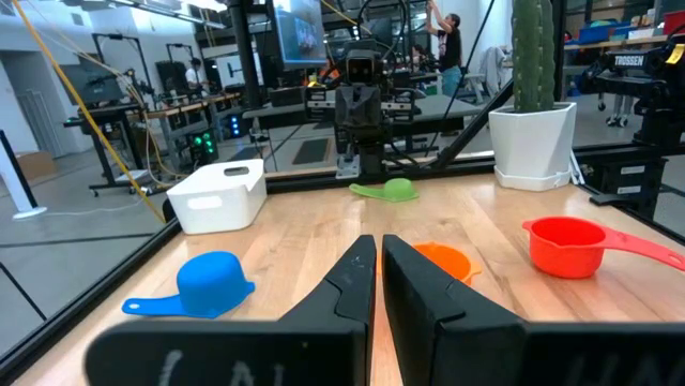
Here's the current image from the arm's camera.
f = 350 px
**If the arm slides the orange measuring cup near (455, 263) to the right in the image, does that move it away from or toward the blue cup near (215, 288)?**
Away from.

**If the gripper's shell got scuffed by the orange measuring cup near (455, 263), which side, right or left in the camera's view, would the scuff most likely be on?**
Right.

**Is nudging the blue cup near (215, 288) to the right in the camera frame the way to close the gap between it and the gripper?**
Yes.

